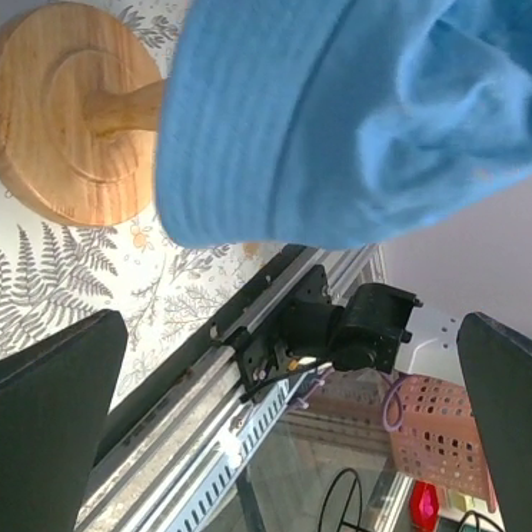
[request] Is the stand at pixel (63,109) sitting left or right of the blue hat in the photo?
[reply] left
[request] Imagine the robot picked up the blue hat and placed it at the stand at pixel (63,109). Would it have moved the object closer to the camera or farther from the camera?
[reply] farther
